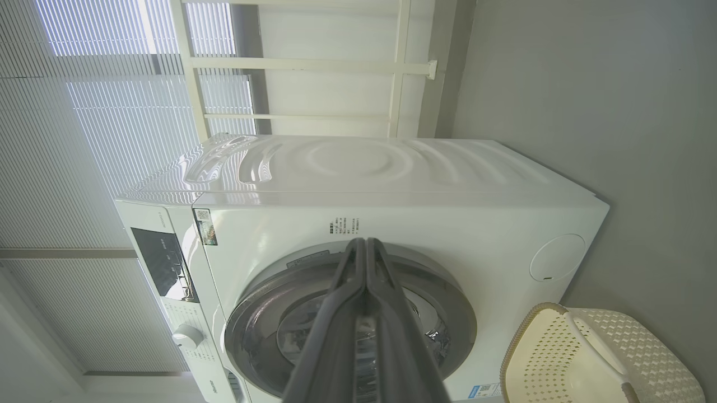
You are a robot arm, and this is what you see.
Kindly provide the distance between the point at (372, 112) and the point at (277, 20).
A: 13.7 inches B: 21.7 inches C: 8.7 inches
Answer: B
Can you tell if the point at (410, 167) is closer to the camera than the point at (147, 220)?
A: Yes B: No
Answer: B
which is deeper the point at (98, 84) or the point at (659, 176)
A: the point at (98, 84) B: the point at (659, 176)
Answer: A
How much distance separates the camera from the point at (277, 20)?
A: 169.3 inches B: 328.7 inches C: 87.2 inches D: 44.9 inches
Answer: D
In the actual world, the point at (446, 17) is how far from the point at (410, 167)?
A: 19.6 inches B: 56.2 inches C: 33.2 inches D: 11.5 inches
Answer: C
